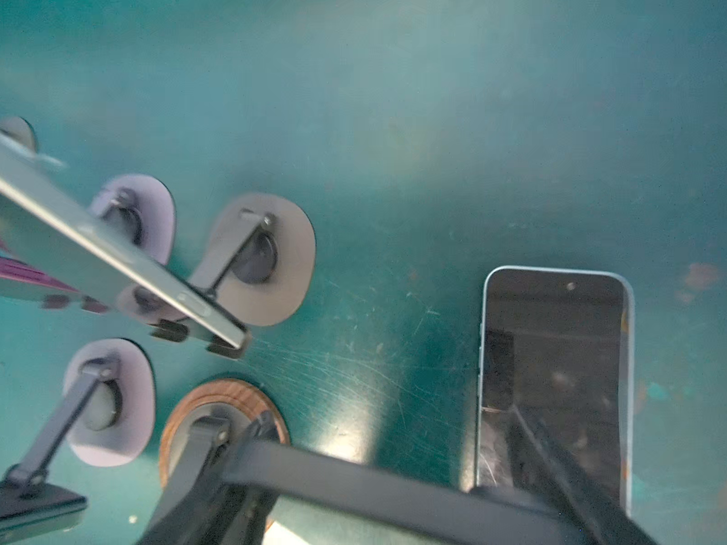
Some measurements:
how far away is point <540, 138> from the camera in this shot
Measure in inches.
6.5 inches
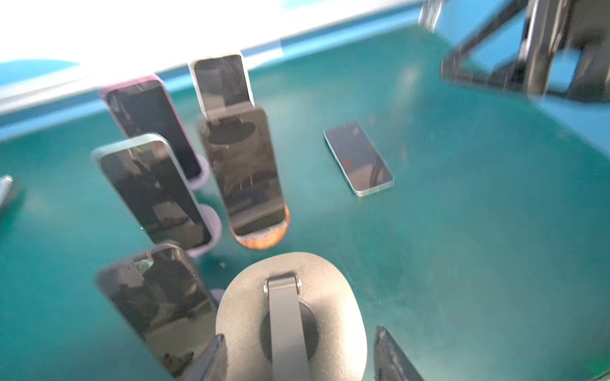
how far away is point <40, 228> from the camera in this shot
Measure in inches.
14.5 inches
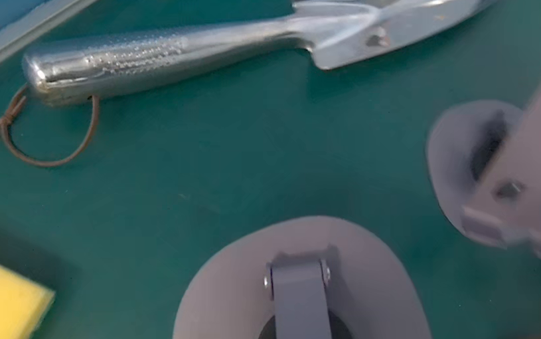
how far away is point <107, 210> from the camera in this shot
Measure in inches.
9.0 inches
